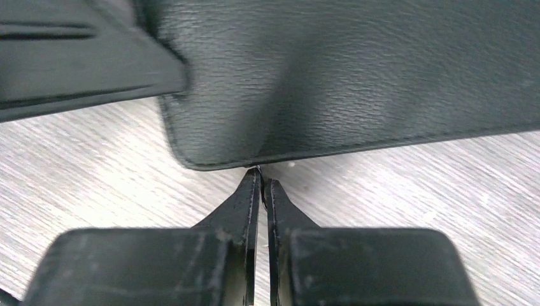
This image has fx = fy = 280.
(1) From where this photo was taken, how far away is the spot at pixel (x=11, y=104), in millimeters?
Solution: ~81 mm
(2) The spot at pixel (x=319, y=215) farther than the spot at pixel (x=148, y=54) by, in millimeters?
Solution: ~47 mm
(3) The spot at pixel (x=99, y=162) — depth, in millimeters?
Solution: ~157 mm
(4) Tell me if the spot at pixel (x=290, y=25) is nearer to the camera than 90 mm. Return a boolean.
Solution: false
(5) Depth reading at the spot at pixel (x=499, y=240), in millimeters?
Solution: ~148 mm
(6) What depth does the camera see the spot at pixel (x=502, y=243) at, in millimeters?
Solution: ~148 mm
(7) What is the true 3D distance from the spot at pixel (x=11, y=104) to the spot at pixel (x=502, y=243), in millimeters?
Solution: ~223 mm
